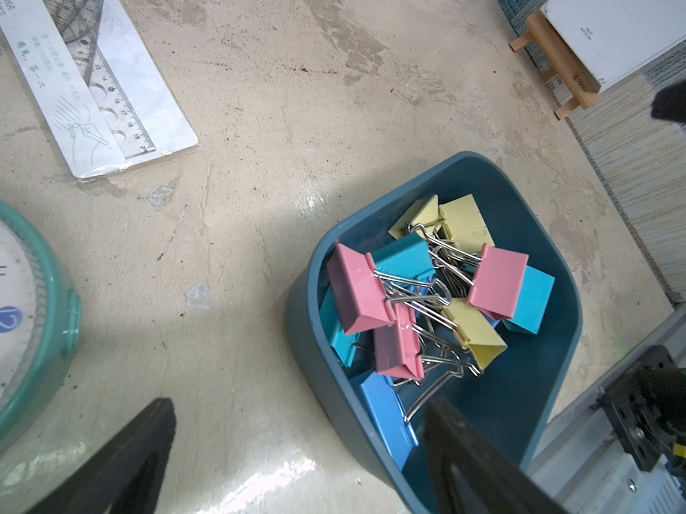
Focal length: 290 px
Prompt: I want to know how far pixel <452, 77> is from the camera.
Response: Around 41.4 cm.

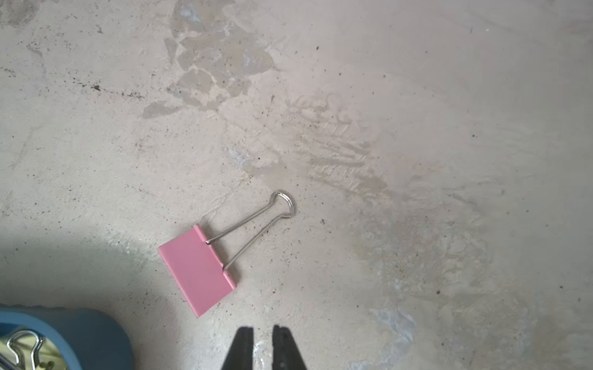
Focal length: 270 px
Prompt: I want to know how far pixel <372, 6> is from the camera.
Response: Around 24.1 cm.

